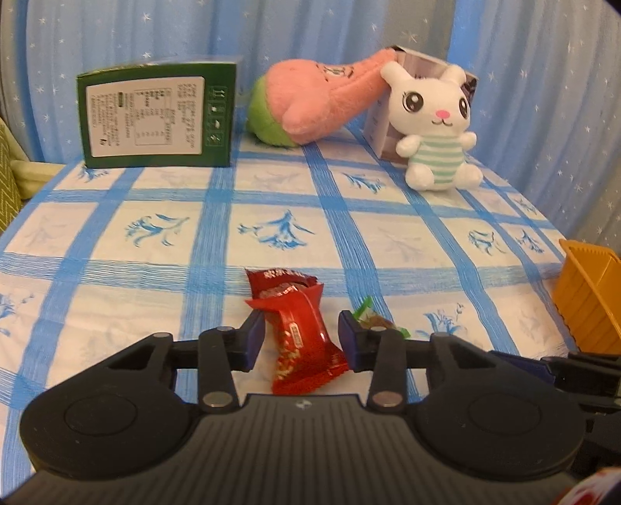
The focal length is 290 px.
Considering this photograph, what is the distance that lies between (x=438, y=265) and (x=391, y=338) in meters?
0.193

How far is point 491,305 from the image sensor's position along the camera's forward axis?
0.227 m

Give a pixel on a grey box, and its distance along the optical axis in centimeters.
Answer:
(419, 62), 34.3 centimeters

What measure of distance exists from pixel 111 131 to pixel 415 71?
1.388 feet

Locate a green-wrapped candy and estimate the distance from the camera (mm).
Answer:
(369, 317), 187 mm

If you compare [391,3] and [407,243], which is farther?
[391,3]

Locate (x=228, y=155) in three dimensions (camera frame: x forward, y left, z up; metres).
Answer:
(0.329, 0.089, 0.108)

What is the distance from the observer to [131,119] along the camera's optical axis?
0.276 m

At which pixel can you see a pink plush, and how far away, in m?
[322,105], 0.353 m

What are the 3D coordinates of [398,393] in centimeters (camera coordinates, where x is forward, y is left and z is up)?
(6.2, -2.3, -3.6)

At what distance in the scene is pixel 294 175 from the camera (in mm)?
349

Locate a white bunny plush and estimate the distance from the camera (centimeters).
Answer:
(435, 124), 32.6 centimeters

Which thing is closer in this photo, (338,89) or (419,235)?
(419,235)

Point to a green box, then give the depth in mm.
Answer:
(159, 117), 282 mm

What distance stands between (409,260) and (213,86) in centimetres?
27.4

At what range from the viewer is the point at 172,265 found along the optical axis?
20.8cm

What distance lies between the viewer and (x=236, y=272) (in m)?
0.214

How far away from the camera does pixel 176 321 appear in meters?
0.173

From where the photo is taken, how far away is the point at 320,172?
0.365 m

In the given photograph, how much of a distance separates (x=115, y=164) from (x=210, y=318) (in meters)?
0.263

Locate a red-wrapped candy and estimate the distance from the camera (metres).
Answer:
[307, 350], 0.148 metres

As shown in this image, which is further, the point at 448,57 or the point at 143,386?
the point at 448,57

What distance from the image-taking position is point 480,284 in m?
0.247
